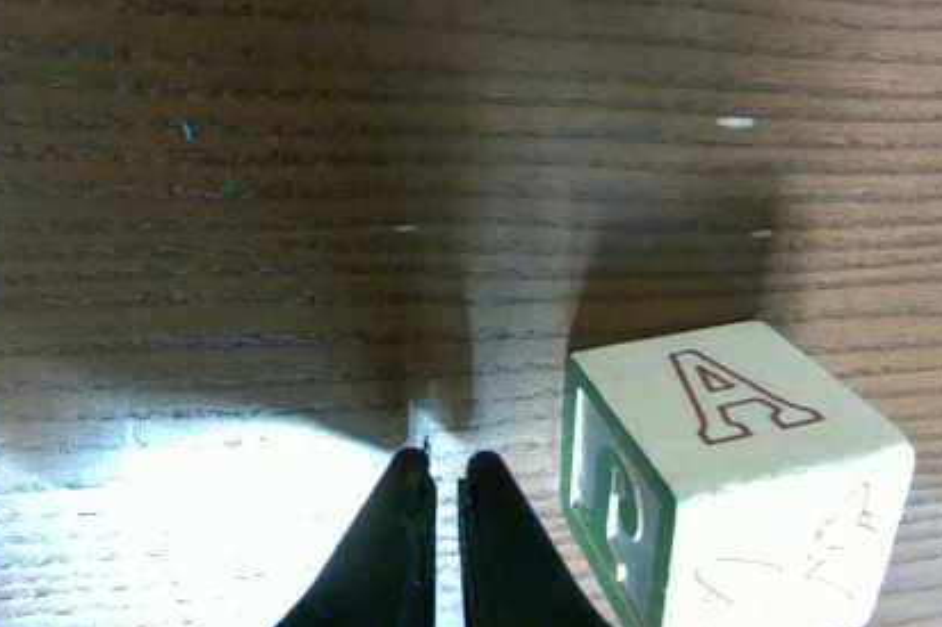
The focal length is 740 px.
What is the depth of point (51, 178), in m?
0.078
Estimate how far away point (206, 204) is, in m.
0.083
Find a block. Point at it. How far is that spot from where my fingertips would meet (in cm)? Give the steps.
Where the fingertips would meet: at (440, 489), depth ≈ 9.5 cm
Block: at (740, 468), depth ≈ 7.9 cm
Forward = object depth − fingertip depth = 7.9 − 9.5 = -1.6 cm
Right of the fingertips ≈ 3.2 cm
Down from the fingertips ≈ -0.8 cm
Distance = √(forward² + right² + down²) = √((-1.6)² + 3.2² + (-0.8)²) = 3.7 cm
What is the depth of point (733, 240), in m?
0.104
